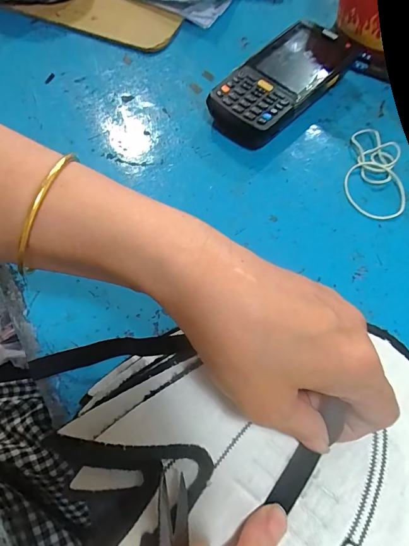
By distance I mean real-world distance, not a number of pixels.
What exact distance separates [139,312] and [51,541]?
18.8 centimetres

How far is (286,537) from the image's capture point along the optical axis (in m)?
0.181

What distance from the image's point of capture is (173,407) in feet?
0.641

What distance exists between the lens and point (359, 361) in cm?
15.4

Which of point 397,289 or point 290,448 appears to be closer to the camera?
point 290,448

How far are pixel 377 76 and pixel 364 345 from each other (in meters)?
0.335

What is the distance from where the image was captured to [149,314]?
0.255 m

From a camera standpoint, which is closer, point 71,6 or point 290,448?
point 290,448

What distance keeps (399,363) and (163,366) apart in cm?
13.8

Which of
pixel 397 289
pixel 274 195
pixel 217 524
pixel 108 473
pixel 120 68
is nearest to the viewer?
pixel 217 524

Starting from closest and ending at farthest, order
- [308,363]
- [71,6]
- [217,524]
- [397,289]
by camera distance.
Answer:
1. [308,363]
2. [217,524]
3. [397,289]
4. [71,6]

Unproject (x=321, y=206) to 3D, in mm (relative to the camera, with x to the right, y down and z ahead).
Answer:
(97, -55, 299)

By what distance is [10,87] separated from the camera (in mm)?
388

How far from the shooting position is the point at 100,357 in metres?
0.231

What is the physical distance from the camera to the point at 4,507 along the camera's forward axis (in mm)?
260

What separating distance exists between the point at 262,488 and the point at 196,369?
0.226 feet

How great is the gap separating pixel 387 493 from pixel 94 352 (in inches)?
7.15

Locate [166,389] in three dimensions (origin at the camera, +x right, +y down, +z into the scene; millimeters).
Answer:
(-21, 64, 199)

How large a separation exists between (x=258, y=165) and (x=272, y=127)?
34 mm

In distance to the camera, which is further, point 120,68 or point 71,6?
point 71,6

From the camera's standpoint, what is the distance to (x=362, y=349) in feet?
0.511

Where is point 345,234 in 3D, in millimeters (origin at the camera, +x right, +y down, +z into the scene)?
(112, -31, 288)

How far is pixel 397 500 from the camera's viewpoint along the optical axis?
0.184 metres
